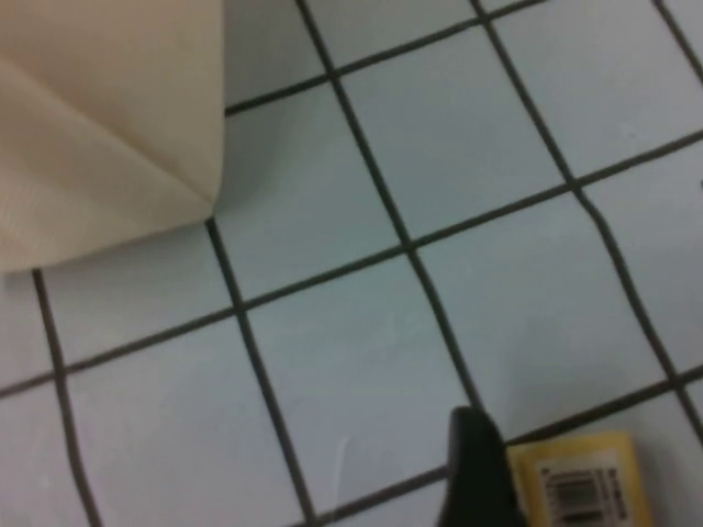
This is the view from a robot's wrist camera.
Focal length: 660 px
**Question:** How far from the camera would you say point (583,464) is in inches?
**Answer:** 5.9 inches

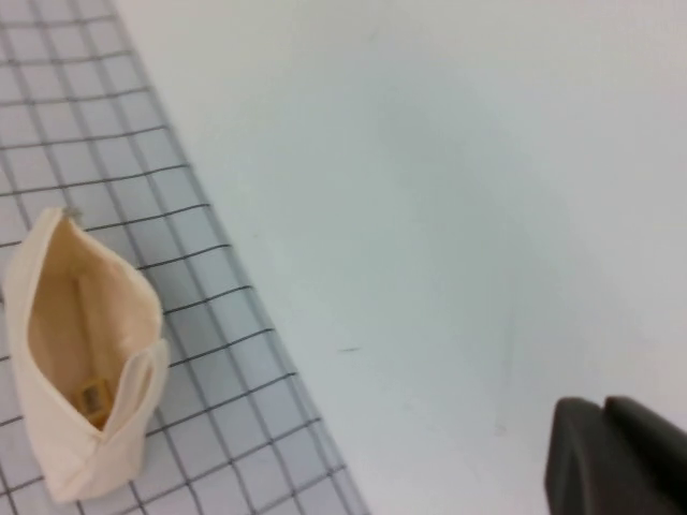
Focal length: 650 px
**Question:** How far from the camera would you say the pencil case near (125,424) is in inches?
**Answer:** 16.8 inches

